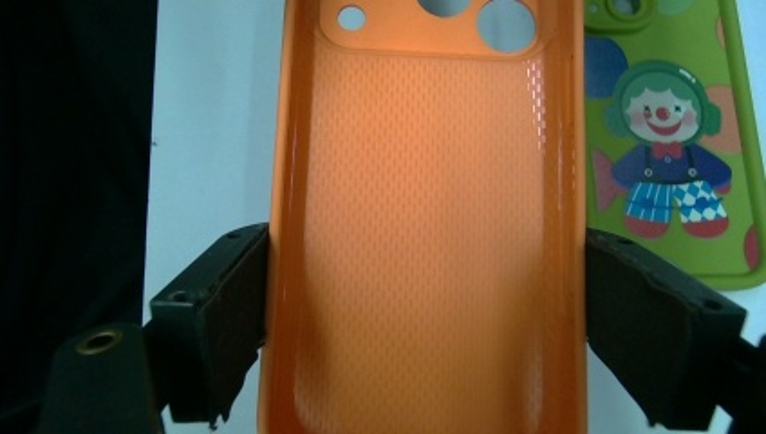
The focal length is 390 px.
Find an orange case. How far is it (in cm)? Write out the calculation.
Position in the image: (427, 339)
Edge pixels: (271, 216), (582, 216)
Span in pixels = 582 - 271 = 311 px
Real span ≈ 6.6 cm
Distance = focal length · real span / span in pixels = 390 · 6.6 / 311 = 8.3 cm
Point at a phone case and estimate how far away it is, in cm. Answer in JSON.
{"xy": [676, 196], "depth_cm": 15.6}
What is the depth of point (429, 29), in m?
0.095
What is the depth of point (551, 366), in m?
0.083
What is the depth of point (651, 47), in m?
0.168
